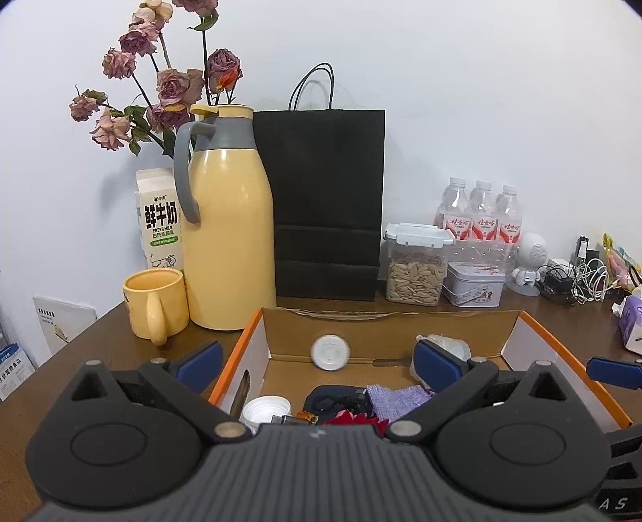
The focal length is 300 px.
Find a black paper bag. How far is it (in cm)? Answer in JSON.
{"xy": [322, 158], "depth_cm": 46.5}
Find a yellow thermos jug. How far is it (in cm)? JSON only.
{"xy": [224, 191], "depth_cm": 35.2}
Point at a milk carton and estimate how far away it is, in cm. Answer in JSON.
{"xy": [157, 202], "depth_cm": 43.9}
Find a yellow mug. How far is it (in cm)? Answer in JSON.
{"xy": [155, 294], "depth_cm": 34.2}
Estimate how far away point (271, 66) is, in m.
0.510
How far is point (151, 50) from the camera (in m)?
0.314
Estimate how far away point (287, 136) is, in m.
0.464
